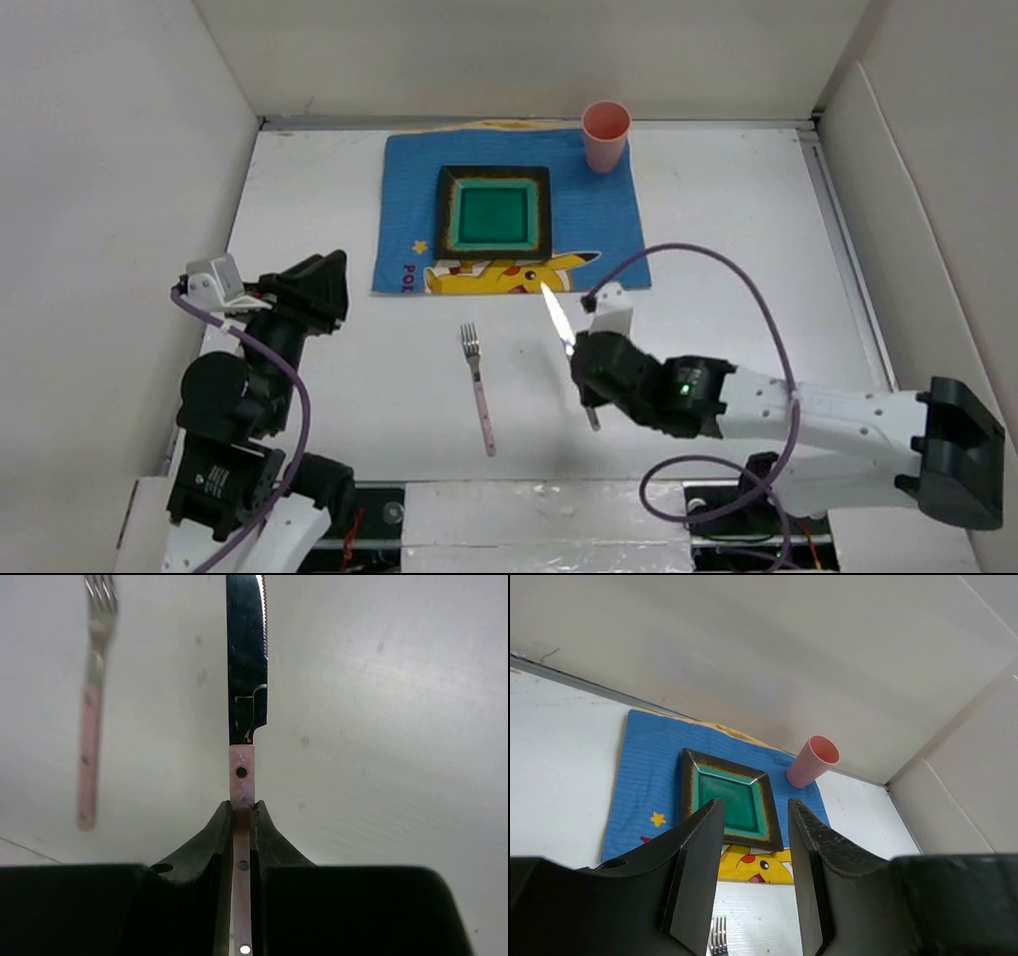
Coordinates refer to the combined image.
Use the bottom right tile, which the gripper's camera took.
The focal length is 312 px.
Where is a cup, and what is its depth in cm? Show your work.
Location: (812, 761)
Edge pixels: (786, 778), (833, 744)
Size in pixels = √((833 - 786)² + (778 - 744)²) = 58 px
Physical size ≈ 14.2 cm
Distance = focal length × physical size / size in pixels = 312 × 14.2 / 58 = 76.4 cm
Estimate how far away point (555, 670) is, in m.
0.62
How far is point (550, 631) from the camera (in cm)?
57.6
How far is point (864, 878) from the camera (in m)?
0.04
